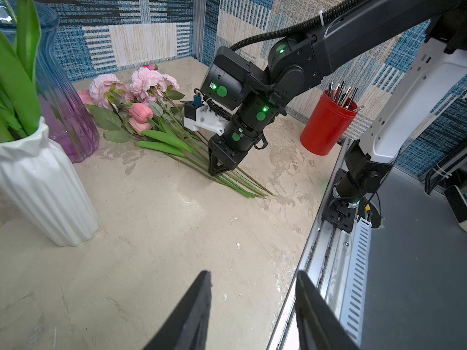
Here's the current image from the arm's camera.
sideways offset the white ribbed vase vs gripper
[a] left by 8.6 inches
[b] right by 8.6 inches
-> a
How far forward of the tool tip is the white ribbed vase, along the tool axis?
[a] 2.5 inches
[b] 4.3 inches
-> b
